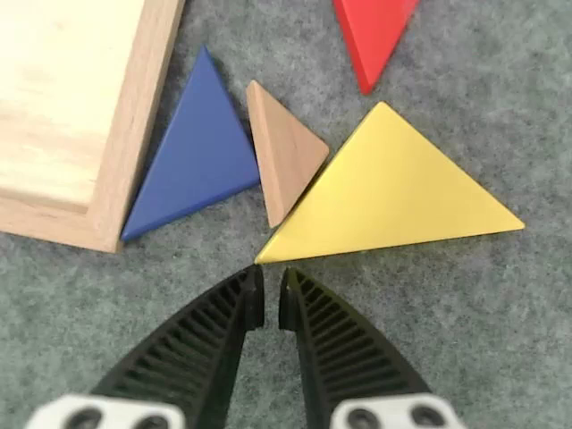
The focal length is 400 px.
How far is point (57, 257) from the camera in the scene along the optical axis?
0.13m

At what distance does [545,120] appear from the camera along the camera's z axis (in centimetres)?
15.2

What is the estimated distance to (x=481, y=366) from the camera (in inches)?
5.68

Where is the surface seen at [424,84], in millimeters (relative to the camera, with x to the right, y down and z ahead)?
(52, -45, 147)

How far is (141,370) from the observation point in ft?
0.28

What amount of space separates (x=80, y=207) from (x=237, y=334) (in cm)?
6.4

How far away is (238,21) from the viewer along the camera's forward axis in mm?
139

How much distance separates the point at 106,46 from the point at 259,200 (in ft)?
0.23

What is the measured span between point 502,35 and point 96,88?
145 millimetres

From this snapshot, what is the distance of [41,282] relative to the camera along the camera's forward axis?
128 millimetres

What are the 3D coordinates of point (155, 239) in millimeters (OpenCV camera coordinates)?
(-41, 9, 133)

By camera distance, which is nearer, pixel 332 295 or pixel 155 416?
pixel 155 416

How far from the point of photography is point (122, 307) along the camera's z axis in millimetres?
130

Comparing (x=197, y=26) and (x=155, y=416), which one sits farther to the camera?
(x=197, y=26)

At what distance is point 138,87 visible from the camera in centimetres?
13.0

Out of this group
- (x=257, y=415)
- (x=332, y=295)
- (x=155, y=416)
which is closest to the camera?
(x=155, y=416)

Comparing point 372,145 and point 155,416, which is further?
point 372,145

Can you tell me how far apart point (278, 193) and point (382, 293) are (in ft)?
0.17

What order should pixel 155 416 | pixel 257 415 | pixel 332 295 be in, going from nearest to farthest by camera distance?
pixel 155 416 < pixel 332 295 < pixel 257 415

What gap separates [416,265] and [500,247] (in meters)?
0.03

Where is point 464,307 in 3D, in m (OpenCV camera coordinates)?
(0.065, 0.035, 0.145)

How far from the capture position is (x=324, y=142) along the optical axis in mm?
141

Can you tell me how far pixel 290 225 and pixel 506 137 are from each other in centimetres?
8.8
